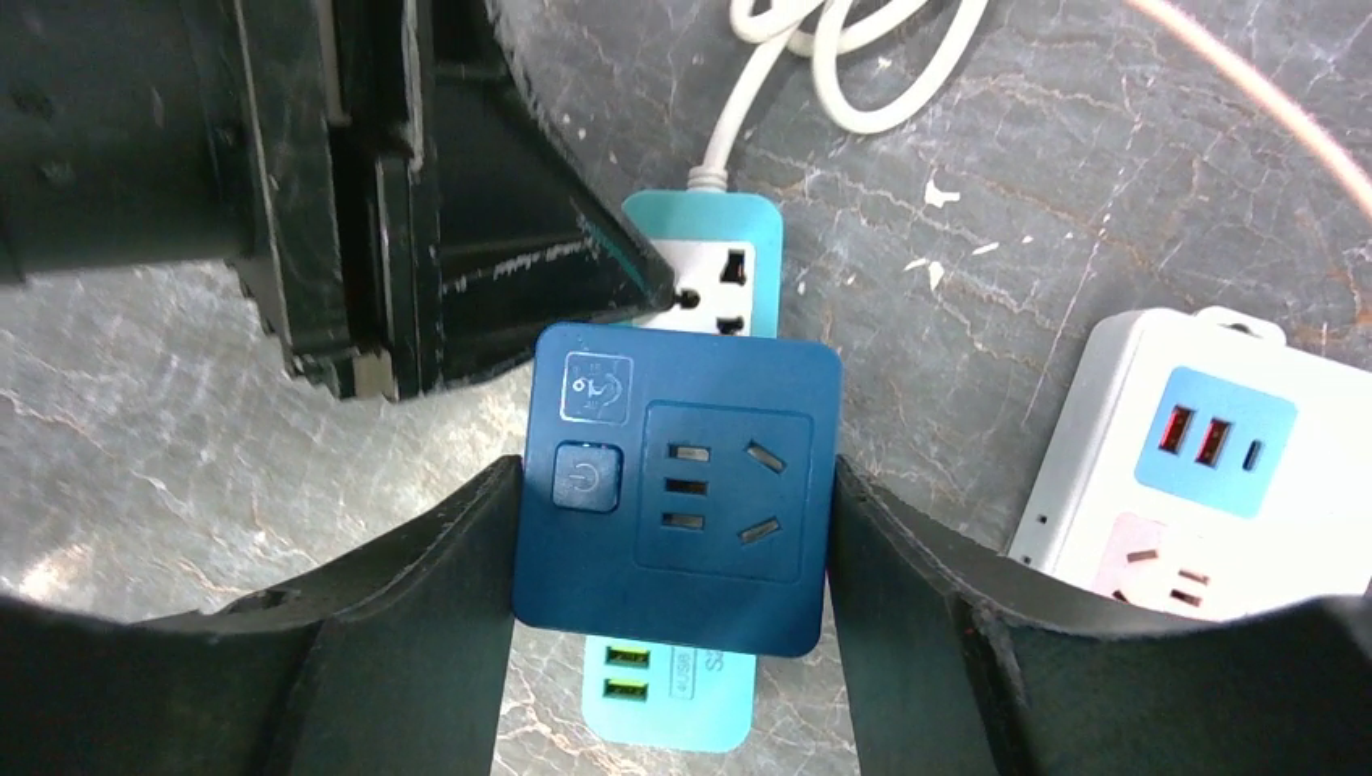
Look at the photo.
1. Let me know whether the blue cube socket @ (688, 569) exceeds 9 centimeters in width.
no
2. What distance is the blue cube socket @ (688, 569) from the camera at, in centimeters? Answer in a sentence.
The range from the camera to the blue cube socket @ (688, 569) is 12.7 centimeters.
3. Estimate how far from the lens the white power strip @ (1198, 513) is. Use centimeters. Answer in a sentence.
From the lens, the white power strip @ (1198, 513) is about 18.6 centimeters away.
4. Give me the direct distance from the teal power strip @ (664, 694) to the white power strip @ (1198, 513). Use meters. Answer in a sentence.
The straight-line distance between the teal power strip @ (664, 694) and the white power strip @ (1198, 513) is 0.153 meters.
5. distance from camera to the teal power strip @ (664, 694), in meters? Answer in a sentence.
Seen from the camera, the teal power strip @ (664, 694) lies at a depth of 0.196 meters.
